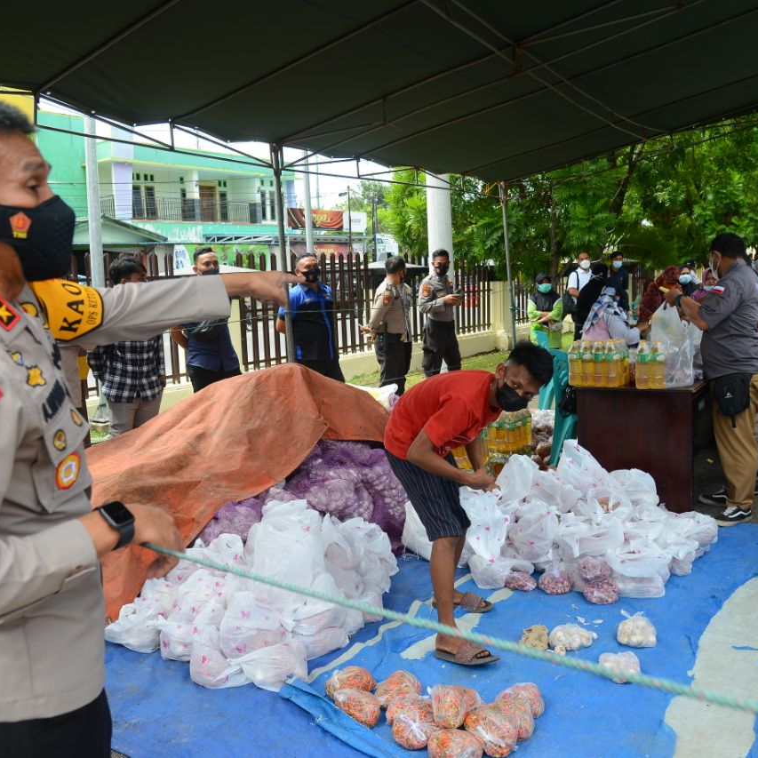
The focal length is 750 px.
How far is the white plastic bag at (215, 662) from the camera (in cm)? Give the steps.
Edges: (197, 626), (235, 687)
Physical span ≈ 31.2 cm
Apparent span = √((235 - 197)² + (687 - 626)²) = 72 px
Depth = focal length × physical span / apparent span = 750 × 31.2 / 72 = 325.0 cm
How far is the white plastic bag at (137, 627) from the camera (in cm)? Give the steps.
Edges: (105, 628), (160, 629)
Physical span ≈ 26.5 cm
Apparent span = √((160 - 105)² + (629 - 628)²) = 55 px
Depth = focal length × physical span / apparent span = 750 × 26.5 / 55 = 361.4 cm
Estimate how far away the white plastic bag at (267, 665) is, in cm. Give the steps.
Edges: (243, 673), (306, 651)
Physical span ≈ 28.7 cm
Apparent span = √((306 - 243)² + (673 - 651)²) = 67 px
Depth = focal length × physical span / apparent span = 750 × 28.7 / 67 = 321.3 cm
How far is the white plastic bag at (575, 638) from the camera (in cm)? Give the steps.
Edges: (549, 642), (596, 634)
Physical span ≈ 22.6 cm
Apparent span = √((596 - 549)² + (642 - 634)²) = 48 px
Depth = focal length × physical span / apparent span = 750 × 22.6 / 48 = 353.1 cm
